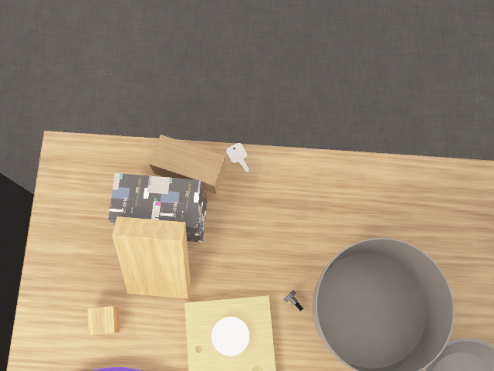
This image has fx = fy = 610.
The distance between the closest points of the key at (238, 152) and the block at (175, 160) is 1.0cm.
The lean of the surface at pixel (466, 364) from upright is 90°.
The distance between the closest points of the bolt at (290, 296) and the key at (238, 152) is 18.4cm.
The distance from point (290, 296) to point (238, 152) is 22.5cm.
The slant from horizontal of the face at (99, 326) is 0°.
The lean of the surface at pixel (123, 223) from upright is 66°.
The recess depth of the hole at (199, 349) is 0.6cm.
